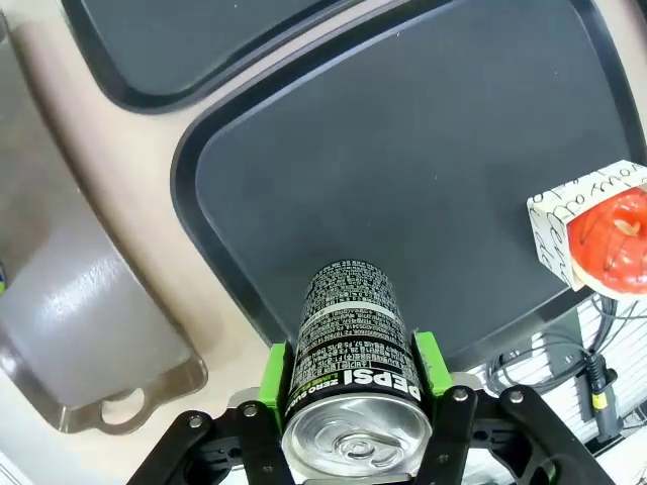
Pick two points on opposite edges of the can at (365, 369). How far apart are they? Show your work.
Actual size ≈ 4.2 cm
Edge pixels: (294, 369), (416, 369)
Apparent size = 416 − 294 = 122 px
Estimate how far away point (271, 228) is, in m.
0.251
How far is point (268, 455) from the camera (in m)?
0.081
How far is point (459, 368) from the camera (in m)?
0.281
